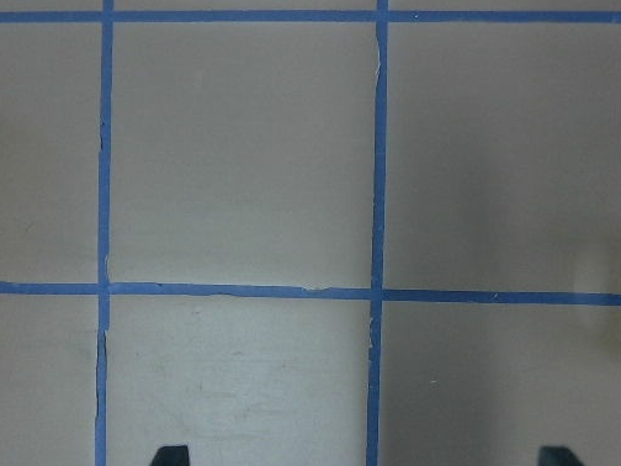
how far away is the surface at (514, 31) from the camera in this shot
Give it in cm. The surface at (514, 31) sits about 47.7 centimetres away.
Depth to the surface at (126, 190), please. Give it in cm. Looks like 50.5 centimetres.
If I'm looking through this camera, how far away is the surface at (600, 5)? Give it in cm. Approximately 47.1 centimetres.
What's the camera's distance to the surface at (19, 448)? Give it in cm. The camera is 52.0 centimetres from the surface at (19, 448).
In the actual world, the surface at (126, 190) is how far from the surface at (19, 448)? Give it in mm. About 254 millimetres.
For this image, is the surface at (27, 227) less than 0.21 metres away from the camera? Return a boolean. false
